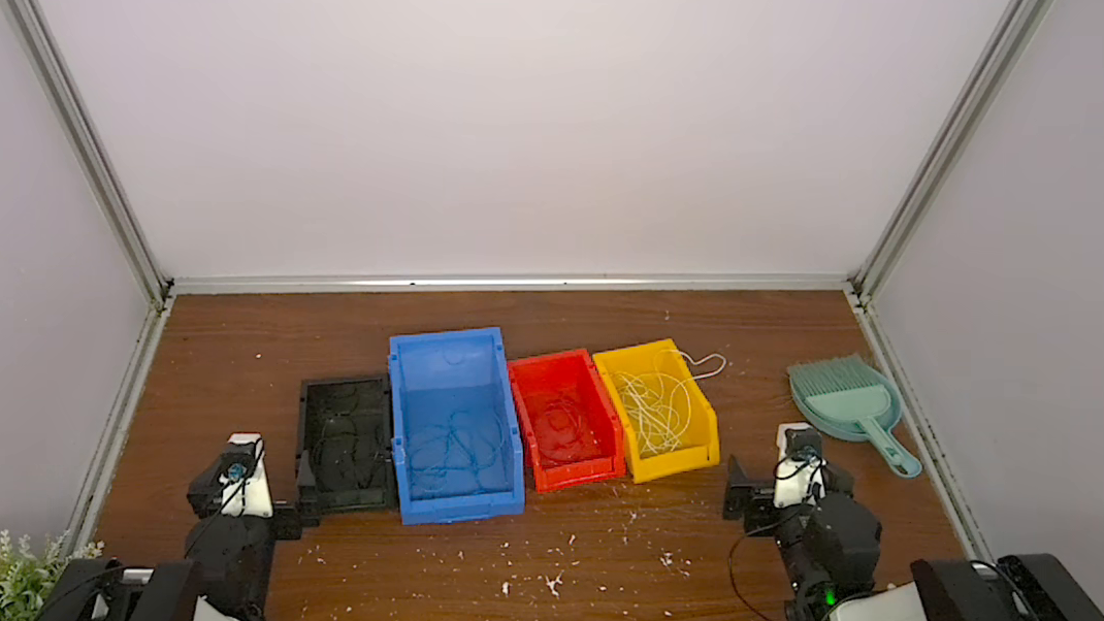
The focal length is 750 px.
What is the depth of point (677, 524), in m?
0.969
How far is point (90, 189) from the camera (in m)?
1.089
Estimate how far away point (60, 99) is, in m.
0.980
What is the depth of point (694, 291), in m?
1.238
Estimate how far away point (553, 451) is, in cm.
103.1
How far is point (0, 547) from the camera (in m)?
0.751
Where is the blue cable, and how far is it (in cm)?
(467, 451), 103.7 cm
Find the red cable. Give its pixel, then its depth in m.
(563, 431), 1.054 m
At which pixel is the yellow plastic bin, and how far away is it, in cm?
(672, 428), 104.5 cm
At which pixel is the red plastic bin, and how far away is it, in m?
(573, 439), 1.041 m
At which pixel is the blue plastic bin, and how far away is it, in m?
(456, 424), 1.065 m
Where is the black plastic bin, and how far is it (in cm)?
(348, 465), 102.5 cm
